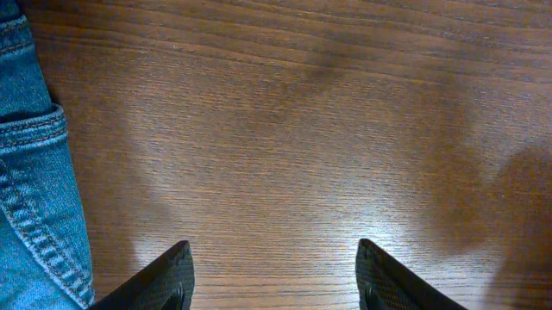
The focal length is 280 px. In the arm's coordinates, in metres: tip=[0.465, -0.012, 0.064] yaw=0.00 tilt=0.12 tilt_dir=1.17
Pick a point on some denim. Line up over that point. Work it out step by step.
Denim: pixel (45, 248)
Where the gripper would land: (269, 171)
Offset right in the picture: about -0.114 m
Offset up in the picture: about -0.030 m
Picture right, in the arm's axes = (cos(yaw), sin(yaw)) = (cos(0.00), sin(0.00)) = (1.000, 0.000)
Picture up, in the arm's axes = (-sin(yaw), cos(yaw)) = (0.000, 1.000)
Move = offset right * picture right + offset up * picture up = -0.114 * (1.000, 0.000) + (-0.030) * (0.000, 1.000) = (-0.114, -0.030) m
New position = tip + move = (0.465, -0.012) + (-0.114, -0.030) = (0.351, -0.042) m
Length of the move = sqrt((-0.114)^2 + (-0.030)^2) = 0.118 m
Lined up before the move (within 0.02 m)? 0.118 >= 0.02, so no
